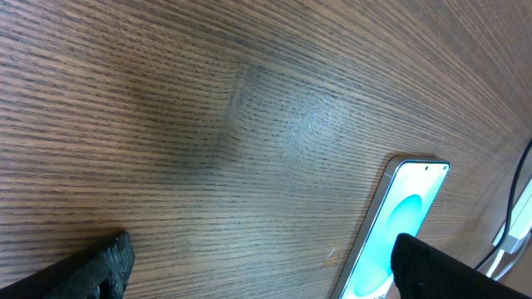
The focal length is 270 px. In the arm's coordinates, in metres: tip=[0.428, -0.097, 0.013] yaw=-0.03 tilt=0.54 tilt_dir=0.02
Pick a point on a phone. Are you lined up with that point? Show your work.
Phone: at (414, 174)
Where the gripper would land: (231, 204)
Error right in the picture ≈ 0.128 m
Error up in the picture ≈ -0.018 m, after correcting for the viewing angle (in raw pixels, the point is above the landing spot)
Picture right, in the arm's axes = (cos(yaw), sin(yaw)) = (cos(-0.03), sin(-0.03)) = (1.000, -0.030)
Picture up, in the arm's axes = (-sin(yaw), cos(yaw)) = (0.030, 1.000)
Move = error right * picture right + error up * picture up = 0.128 * (1.000, -0.030) + (-0.018) * (0.030, 1.000) = (0.127, -0.022) m
Goal = tip + move = (0.428, -0.097) + (0.127, -0.022) = (0.555, -0.119) m
Distance to move = sqrt(0.127^2 + (-0.022)^2) = 0.129 m
Lined up (within 0.02 m)? 0.129 >= 0.02, so no
